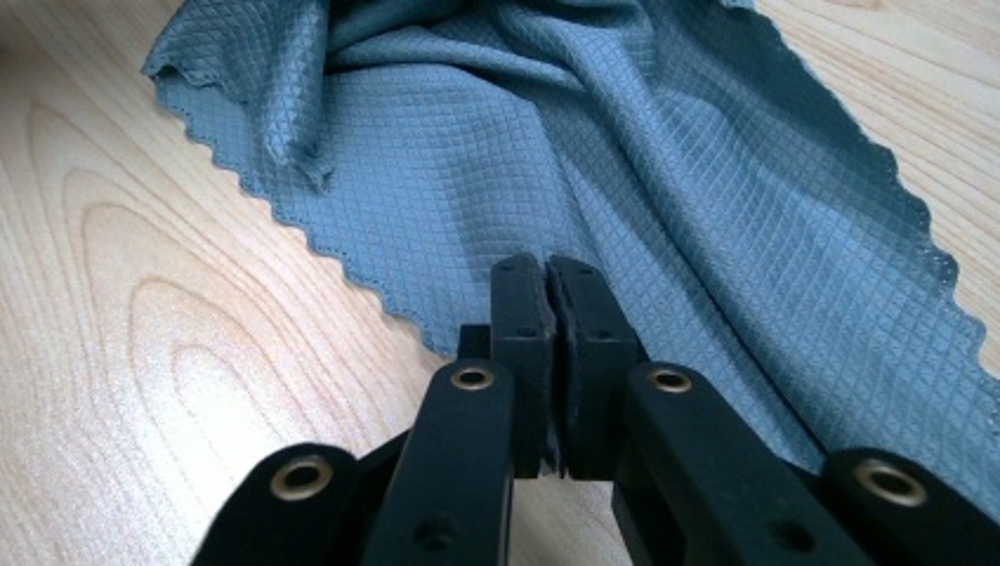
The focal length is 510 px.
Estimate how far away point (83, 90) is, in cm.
15.1
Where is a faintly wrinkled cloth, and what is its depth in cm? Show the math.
Position in the image: (616, 135)
Edges: (157, 43), (951, 292)
Size in pixels = √((951 − 157)² + (292 − 43)²) = 832 px
Actual size ≈ 19.5 cm
Depth = focal length × actual size ÷ size in pixels = 510 × 19.5 ÷ 832 = 12.0 cm
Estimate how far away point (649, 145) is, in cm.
10.9
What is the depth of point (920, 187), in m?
0.134
